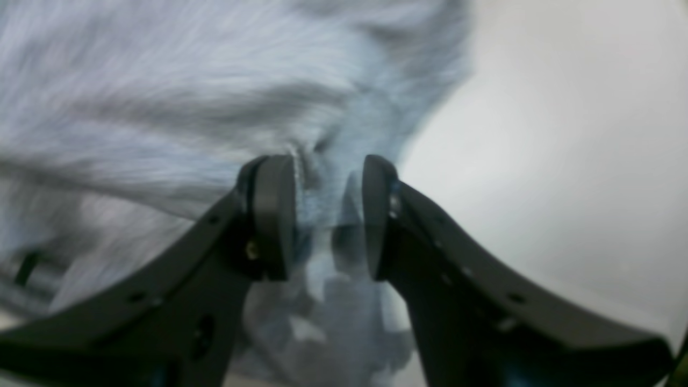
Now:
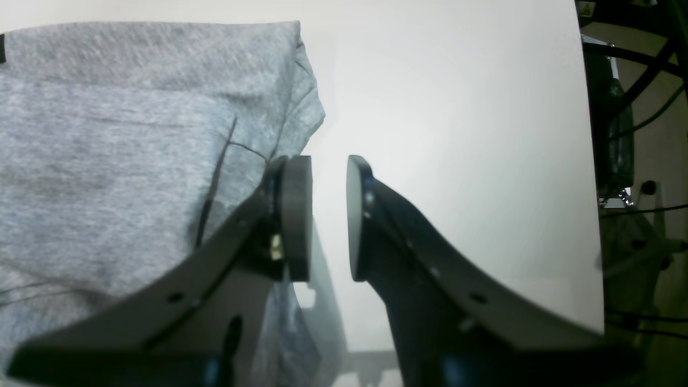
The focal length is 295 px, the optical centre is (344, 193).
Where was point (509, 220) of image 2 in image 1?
[649, 229]
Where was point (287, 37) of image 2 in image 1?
out of view
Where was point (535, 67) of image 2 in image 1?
out of view
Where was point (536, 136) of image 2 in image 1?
out of view
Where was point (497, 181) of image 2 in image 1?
[654, 179]
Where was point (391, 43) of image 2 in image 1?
out of view
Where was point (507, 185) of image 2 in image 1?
[663, 187]
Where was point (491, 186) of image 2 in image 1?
[644, 181]
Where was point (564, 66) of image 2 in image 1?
out of view
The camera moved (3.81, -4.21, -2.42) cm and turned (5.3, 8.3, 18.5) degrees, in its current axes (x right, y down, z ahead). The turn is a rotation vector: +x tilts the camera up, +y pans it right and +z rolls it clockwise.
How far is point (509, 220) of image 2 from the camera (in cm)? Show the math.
Match in image 1: (649, 229)
Lens distortion: small
With the camera's turn undone = (649, 229) rotated by (-5.3, -8.3, -18.5) degrees = (573, 169)
Shift in x = 573 - 509 = 64 px
Pixels from centre = 573 - 344 = 229 px
Depth = (focal length × move right - pixels from centre × move ahead) / shift = (295 × 3.81 - 229 × (-2.42)) / 64 = (1123.95 - (-554.18)) / 64 = 1678.13 / 64 = 26.2 cm
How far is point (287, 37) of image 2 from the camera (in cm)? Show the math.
Match in image 1: out of view, so can't triangulate
Estimated depth ≈ 18.8 cm
